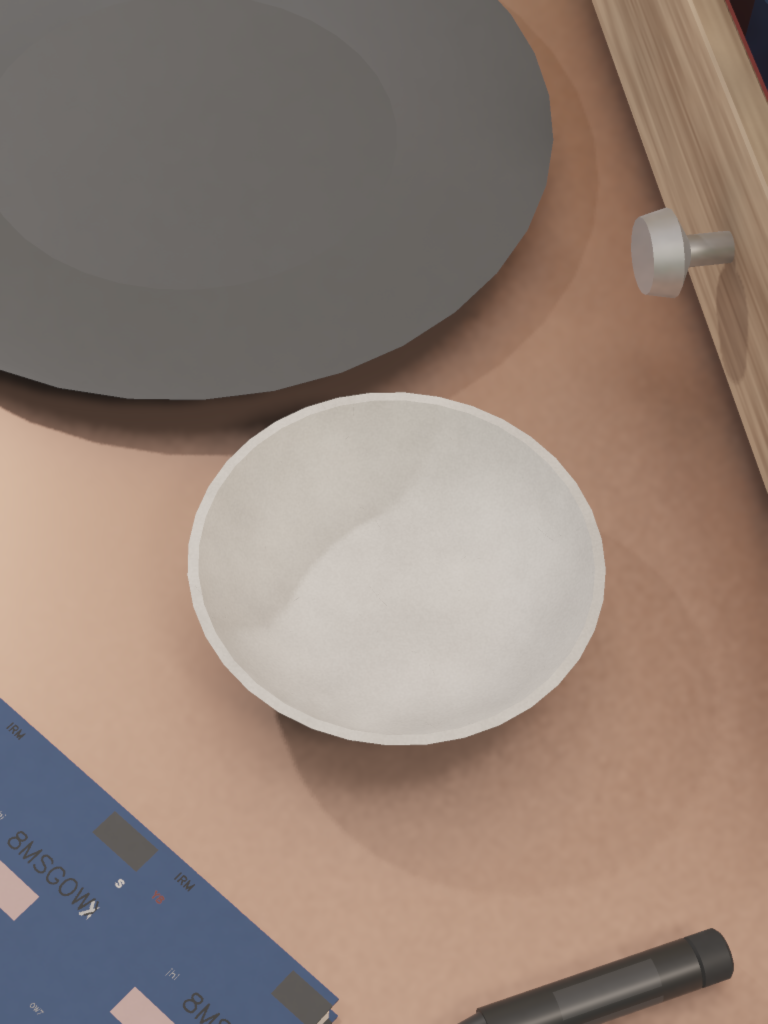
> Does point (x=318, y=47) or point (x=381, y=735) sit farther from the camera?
point (x=318, y=47)
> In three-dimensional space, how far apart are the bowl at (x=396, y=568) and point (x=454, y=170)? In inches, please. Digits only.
6.4
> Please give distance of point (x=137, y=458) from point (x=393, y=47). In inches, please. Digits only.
7.9
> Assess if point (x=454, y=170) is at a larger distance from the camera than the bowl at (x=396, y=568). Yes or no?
Yes.
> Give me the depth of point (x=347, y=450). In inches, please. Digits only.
21.0
